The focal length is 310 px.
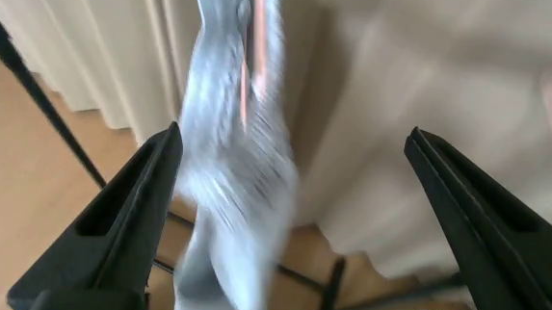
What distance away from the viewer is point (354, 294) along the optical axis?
1.059 meters

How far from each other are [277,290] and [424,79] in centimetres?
81.2

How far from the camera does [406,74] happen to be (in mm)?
513

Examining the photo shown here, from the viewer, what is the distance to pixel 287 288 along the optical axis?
3.417 ft

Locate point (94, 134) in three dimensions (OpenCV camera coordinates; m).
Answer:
(-0.703, -0.081, 1.195)

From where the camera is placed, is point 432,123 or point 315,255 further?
point 315,255

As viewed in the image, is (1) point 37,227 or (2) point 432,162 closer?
(2) point 432,162

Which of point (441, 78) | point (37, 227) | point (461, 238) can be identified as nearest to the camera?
point (461, 238)

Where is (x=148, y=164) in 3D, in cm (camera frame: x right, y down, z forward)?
(-5.3, 0.4, 12.9)

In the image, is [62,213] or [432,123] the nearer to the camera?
[432,123]

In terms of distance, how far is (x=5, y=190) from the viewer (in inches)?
42.35

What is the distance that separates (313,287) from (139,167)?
3.403 ft

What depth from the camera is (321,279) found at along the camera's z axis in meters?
1.064

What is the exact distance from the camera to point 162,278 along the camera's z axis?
0.997 m

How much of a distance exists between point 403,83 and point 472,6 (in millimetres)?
159

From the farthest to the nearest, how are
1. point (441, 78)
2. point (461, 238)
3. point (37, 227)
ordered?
point (37, 227) > point (441, 78) > point (461, 238)

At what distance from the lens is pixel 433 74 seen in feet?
1.627

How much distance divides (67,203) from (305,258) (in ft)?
2.805

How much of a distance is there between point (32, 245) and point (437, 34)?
50.18 inches

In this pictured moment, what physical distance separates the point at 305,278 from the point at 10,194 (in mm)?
1069

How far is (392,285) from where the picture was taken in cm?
108.7

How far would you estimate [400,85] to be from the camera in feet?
1.761

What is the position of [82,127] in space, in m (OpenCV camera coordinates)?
(-0.757, -0.107, 1.200)
